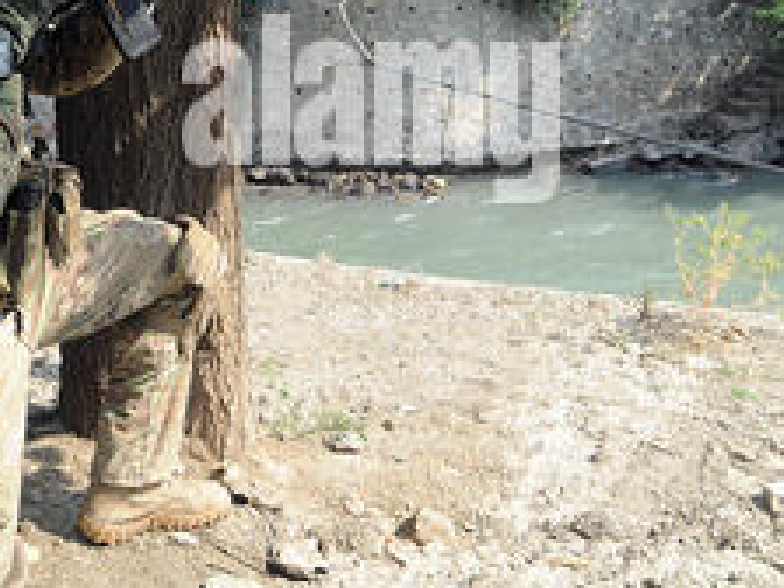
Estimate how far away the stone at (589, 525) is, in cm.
296.5
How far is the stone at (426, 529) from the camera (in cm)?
282.8
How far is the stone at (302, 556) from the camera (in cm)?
262.3
